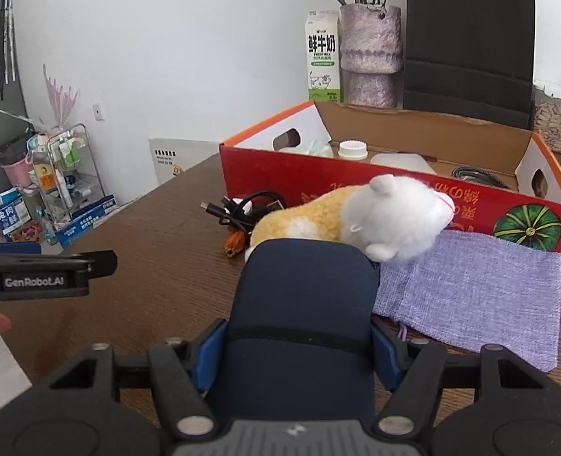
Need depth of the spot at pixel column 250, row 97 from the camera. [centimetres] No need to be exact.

about 95 cm

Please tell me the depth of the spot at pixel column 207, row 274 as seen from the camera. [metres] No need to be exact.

about 0.28 m

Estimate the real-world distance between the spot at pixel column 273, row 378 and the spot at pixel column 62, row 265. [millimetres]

about 140 mm

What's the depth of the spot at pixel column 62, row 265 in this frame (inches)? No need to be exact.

about 6 in

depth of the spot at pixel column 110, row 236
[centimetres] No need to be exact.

about 35 cm

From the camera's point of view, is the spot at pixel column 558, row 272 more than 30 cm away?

no

